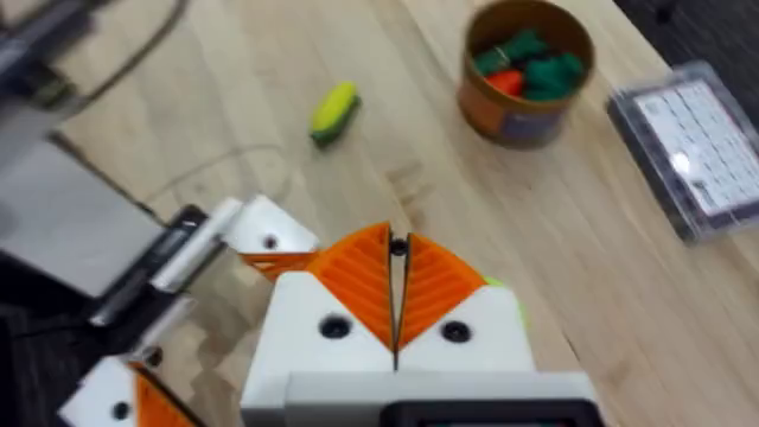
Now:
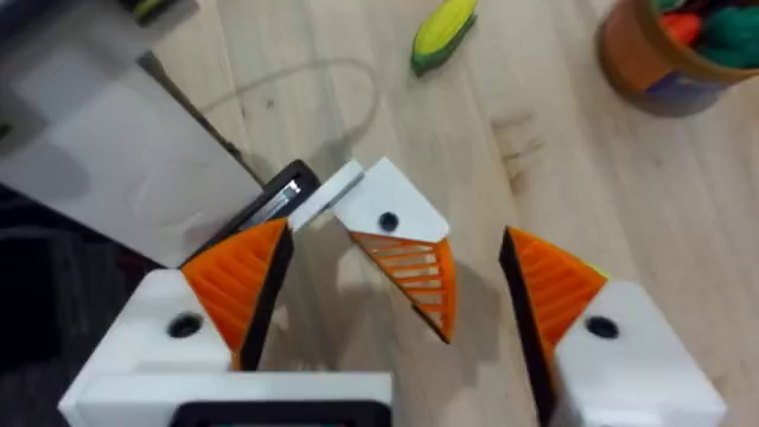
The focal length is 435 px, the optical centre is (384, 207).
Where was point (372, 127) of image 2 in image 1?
[288, 195]
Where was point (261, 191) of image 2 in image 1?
[160, 229]
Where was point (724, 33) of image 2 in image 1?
[532, 79]
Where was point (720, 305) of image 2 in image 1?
[606, 294]
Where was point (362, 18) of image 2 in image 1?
[271, 112]
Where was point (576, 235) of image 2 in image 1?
[473, 255]
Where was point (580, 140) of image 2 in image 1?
[462, 178]
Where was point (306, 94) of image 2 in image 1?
[230, 177]
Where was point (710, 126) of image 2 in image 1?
[564, 151]
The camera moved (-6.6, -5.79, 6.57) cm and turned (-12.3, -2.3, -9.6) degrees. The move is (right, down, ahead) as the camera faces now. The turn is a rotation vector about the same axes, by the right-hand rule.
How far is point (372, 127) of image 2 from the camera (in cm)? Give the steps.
In image 1: (288, 195)
Lens distortion: small
With the camera's turn undone = (288, 195) rotated by (12.3, 2.3, 9.6) degrees = (315, 85)
Shift in x = 315 - 372 = -57 px
Pixels from centre = 315 - 384 = -69 px
Depth = (focal length * move right - pixels from centre * move ahead) / shift = (435 * (-6.6) - (-69) * 6.57) / (-57) = (-2871 - (-453.33)) / (-57) = -2417.67 / (-57) = 42.4 cm
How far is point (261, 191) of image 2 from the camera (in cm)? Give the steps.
In image 1: (160, 229)
Lens distortion: small
With the camera's turn undone = (160, 229) rotated by (12.3, 2.3, 9.6) degrees = (184, 99)
Shift in y = 99 - 191 = -92 px
Pixels from centre = 99 - 207 = -108 px
Depth = (focal length * move down - pixels from centre * move ahead) / shift = (435 * (-5.79) - (-108) * 6.57) / (-92) = (-2518.65 - (-709.56)) / (-92) = -1809.09 / (-92) = 19.7 cm
